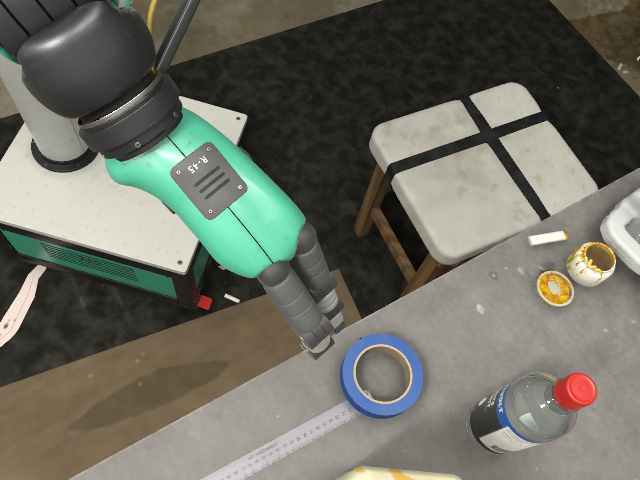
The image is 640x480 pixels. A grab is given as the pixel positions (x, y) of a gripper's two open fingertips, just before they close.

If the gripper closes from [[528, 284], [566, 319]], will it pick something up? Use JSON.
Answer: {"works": false, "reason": "slips"}

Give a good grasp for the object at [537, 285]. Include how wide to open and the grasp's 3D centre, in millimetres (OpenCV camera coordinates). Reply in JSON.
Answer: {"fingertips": [[535, 269], [573, 311]], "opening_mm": 84, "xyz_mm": [365, 78, 925]}

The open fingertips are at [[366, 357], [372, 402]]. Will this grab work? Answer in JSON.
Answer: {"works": false, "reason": "too_narrow"}

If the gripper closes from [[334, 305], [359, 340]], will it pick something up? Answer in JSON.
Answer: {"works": false, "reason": "finger_hits_object"}

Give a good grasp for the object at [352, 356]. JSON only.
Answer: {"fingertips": [[344, 344], [366, 364]]}

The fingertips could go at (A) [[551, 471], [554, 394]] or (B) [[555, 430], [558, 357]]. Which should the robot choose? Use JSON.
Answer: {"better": "B", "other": "finger_hits_object"}

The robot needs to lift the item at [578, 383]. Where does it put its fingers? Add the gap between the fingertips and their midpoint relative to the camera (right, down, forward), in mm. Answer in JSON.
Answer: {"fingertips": [[552, 370], [580, 421]], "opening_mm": 56, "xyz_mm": [261, 164, 629]}

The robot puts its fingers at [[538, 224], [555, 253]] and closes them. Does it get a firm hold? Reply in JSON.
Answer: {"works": true}

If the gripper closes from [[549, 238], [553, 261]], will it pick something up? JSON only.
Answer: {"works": false, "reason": "finger_hits_object"}

